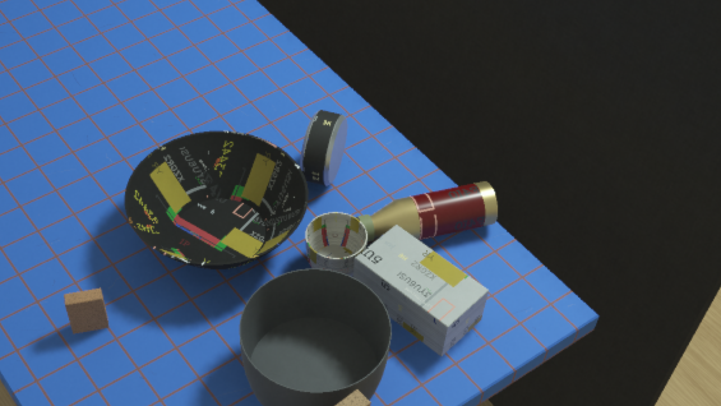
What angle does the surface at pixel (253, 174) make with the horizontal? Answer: About 53°.
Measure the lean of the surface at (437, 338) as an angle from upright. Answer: About 0°.
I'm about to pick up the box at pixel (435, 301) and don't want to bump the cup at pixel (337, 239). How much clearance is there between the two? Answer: About 0.4 cm.
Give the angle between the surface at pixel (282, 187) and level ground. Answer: About 54°.
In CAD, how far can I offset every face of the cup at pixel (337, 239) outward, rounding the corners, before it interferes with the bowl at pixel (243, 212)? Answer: About 1.2 cm.
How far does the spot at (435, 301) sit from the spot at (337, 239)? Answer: About 16.2 cm.
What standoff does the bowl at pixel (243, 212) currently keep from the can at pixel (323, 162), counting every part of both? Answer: About 1.7 cm.
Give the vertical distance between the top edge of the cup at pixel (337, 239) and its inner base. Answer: About 4.7 cm.
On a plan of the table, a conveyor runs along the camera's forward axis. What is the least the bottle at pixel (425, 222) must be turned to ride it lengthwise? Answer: About 68°.
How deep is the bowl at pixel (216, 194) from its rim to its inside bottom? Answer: About 6.3 cm.
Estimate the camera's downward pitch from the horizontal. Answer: About 47°.
